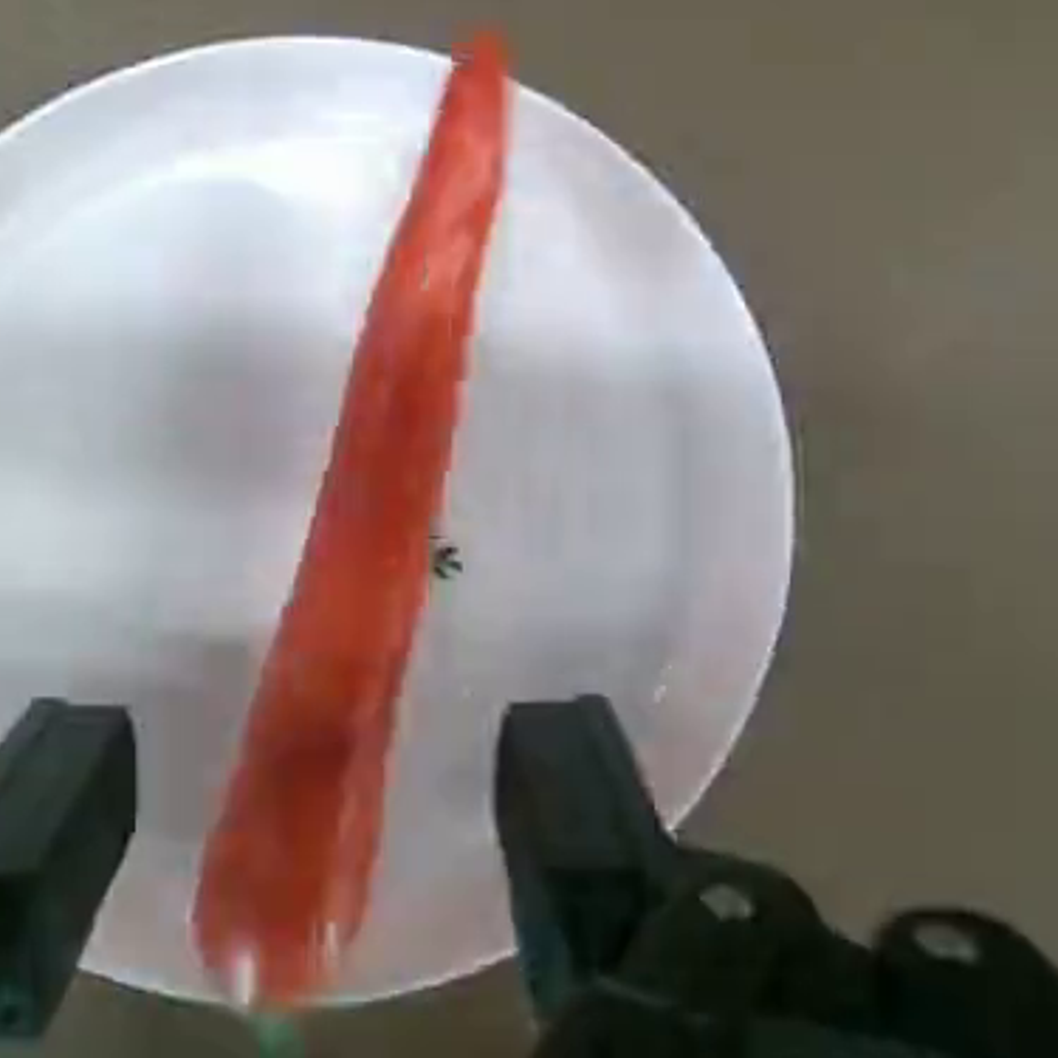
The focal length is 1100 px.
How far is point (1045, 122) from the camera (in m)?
0.225
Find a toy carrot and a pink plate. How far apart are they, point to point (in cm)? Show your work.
Toy carrot: pixel (387, 526), depth ≈ 20.4 cm
Pink plate: pixel (43, 441), depth ≈ 20.4 cm
Difference in the image plane ≈ 6.6 cm
Depth difference = 20.4 − 20.4 = 0.0 cm
Distance = √(difference in the image plane² + depth difference²) = √(6.6² + 0.0²) = 6.6 cm
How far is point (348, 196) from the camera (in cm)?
20.4
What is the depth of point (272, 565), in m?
0.216
